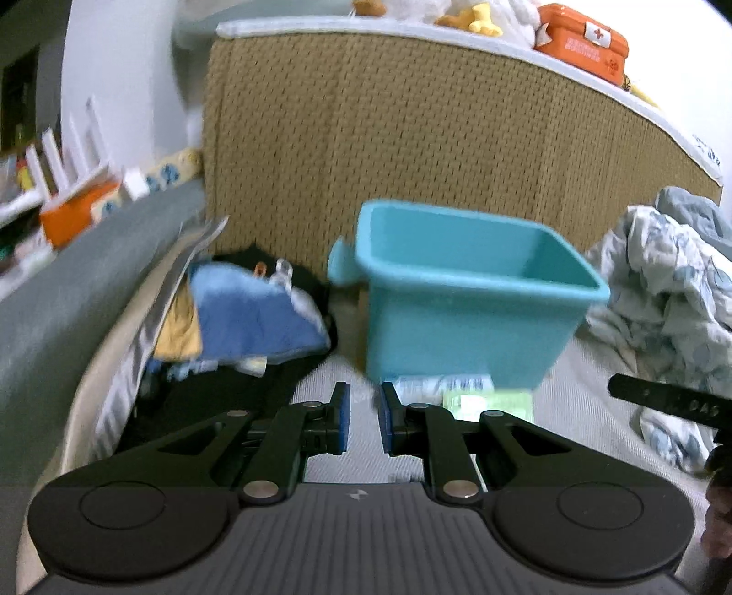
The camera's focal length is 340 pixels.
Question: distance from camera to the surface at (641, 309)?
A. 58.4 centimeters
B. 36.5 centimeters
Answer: B

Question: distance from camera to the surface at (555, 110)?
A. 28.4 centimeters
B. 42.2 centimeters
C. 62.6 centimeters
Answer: B

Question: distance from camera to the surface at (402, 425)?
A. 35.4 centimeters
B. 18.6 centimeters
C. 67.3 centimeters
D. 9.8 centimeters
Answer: D

